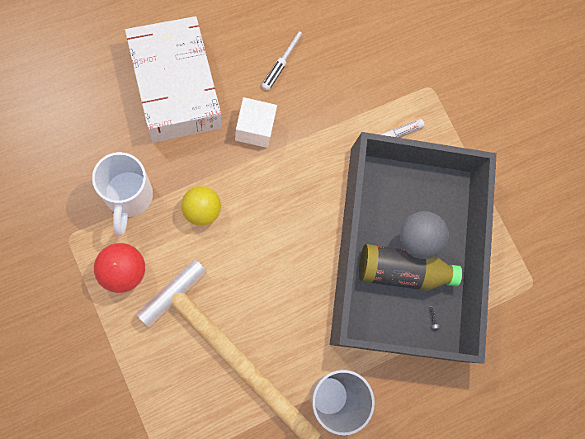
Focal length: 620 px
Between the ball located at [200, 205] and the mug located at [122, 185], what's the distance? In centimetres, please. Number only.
13.3
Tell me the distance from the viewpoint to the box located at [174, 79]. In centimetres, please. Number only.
87.9
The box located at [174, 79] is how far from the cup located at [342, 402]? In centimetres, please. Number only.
51.6
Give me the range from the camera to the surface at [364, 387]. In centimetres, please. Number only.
78.9
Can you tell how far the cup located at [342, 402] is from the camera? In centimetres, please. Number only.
86.9
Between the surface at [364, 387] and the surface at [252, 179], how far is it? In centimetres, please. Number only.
34.2
